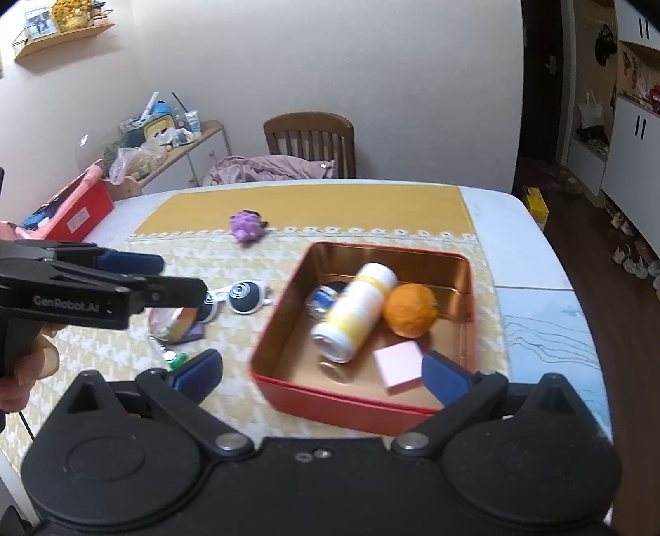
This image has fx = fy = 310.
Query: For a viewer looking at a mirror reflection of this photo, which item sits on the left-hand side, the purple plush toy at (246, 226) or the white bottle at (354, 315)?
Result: The white bottle
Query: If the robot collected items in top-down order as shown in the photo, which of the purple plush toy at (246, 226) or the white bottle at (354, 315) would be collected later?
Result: The white bottle
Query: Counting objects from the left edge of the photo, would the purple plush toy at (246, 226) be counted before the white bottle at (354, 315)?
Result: Yes
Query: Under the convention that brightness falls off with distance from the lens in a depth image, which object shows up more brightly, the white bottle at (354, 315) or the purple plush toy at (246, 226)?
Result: The white bottle
